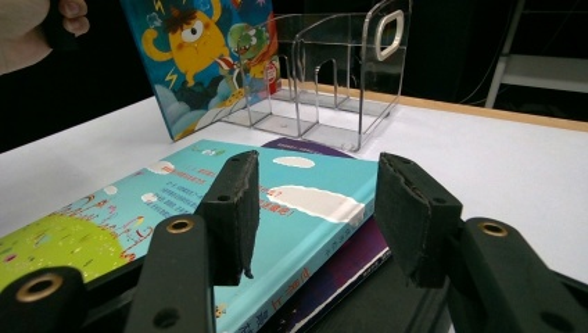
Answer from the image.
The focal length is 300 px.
The surface at 429,290 and the surface at 547,210 differ in depth, and the closer of them is the surface at 429,290.
The surface at 111,308 and the surface at 318,196 differ in depth, and the closer of them is the surface at 111,308.
The surface at 183,310 and the surface at 278,133 differ in depth, and the closer of them is the surface at 183,310.
In camera coordinates, the surface at 581,95 has a depth of one hundred sixty-six centimetres.
The surface at 318,196 and the surface at 581,95 sit about two hundred twenty-one centimetres from each other.
